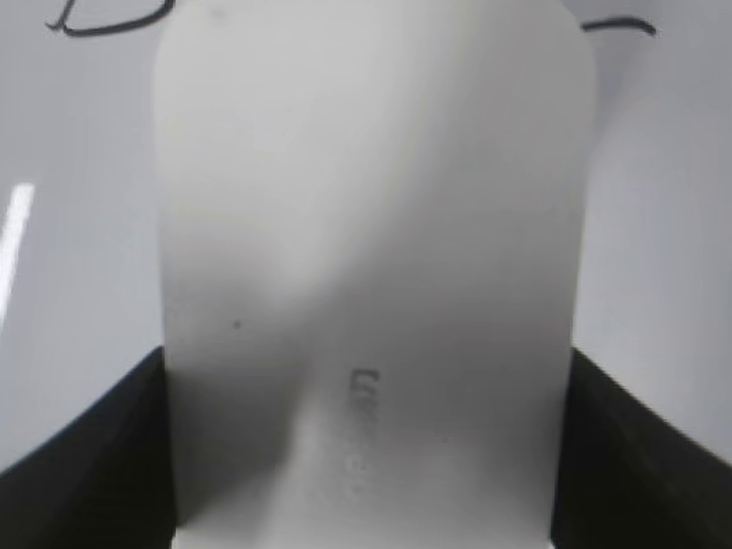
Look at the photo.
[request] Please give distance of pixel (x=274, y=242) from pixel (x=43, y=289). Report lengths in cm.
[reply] 21.3 centimeters
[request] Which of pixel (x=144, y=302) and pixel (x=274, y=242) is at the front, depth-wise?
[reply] pixel (x=274, y=242)
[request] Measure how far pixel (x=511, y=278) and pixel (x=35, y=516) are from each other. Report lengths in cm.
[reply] 6.5 centimeters
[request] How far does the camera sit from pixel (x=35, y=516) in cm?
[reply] 7.1 centimeters
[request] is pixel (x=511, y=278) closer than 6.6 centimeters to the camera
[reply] no
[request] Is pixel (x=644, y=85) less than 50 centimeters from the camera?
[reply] yes
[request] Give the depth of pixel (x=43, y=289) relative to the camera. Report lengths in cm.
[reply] 27.5 centimeters
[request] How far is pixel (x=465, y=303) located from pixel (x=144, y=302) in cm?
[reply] 20.0 centimeters
